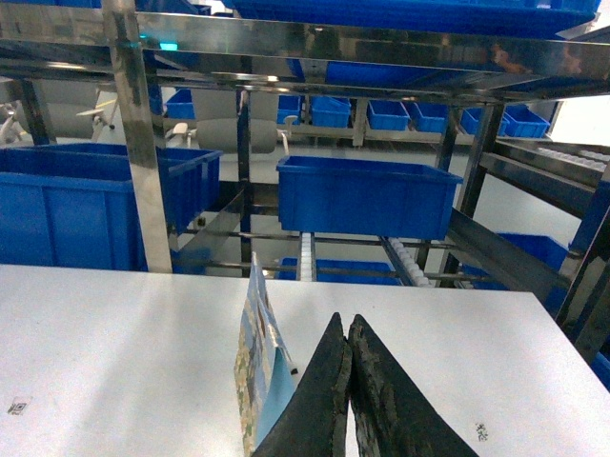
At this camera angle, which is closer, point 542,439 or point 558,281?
point 542,439

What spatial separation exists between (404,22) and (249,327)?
37.9 cm

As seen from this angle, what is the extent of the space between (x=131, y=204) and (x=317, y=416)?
637 millimetres

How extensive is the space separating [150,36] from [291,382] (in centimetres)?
40.2

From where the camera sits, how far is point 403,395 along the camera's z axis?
72 millimetres

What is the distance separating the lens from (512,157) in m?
1.05

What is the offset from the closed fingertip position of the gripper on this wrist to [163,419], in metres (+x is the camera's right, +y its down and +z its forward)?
(-0.154, 0.156, 0.273)

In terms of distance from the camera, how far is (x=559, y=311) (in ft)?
2.09

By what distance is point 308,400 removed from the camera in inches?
2.74

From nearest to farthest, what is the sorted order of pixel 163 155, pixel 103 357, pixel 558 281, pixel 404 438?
pixel 404 438 → pixel 103 357 → pixel 163 155 → pixel 558 281

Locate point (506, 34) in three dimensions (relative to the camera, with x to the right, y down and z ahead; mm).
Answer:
(235, -246, 460)

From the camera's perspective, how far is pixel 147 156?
1.628 feet

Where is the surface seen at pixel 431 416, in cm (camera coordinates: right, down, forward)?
(2.1, 3.2, 6.8)

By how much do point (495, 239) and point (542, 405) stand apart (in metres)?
0.54

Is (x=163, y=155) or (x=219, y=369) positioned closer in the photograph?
(x=219, y=369)

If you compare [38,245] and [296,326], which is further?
[38,245]

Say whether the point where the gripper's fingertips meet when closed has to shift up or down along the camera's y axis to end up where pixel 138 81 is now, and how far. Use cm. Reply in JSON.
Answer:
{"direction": "up", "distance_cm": 20.9}

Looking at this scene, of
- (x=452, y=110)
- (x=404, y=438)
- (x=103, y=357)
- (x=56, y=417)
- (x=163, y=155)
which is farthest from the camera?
(x=452, y=110)

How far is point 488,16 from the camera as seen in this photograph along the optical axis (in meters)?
0.42

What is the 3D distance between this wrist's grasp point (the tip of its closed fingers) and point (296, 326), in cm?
40.9

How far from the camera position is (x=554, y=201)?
0.86m

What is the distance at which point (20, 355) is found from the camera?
1.424 feet

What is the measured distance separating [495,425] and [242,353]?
0.27 m

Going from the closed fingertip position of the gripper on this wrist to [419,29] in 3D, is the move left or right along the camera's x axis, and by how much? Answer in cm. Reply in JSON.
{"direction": "right", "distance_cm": 11.9}

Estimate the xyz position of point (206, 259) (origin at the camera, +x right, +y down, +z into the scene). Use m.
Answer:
(-0.232, 0.049, 0.846)

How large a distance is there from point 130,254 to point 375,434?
2.154ft

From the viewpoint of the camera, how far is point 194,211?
1.01m
